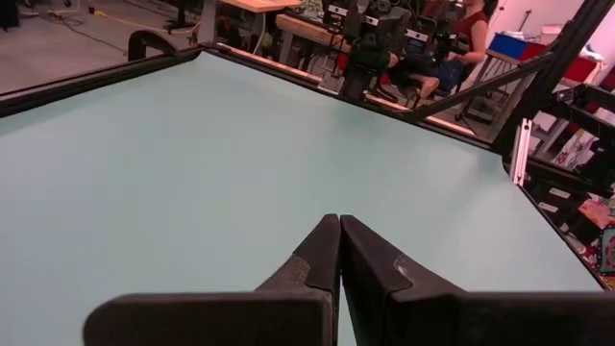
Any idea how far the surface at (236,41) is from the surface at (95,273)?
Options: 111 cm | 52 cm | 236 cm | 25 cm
236 cm
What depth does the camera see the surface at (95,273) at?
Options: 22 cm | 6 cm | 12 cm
22 cm
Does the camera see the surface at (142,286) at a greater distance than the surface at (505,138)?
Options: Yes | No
No
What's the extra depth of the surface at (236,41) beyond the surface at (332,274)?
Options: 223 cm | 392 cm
223 cm
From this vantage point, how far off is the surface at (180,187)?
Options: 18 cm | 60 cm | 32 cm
32 cm
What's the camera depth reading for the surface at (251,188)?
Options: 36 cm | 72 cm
36 cm
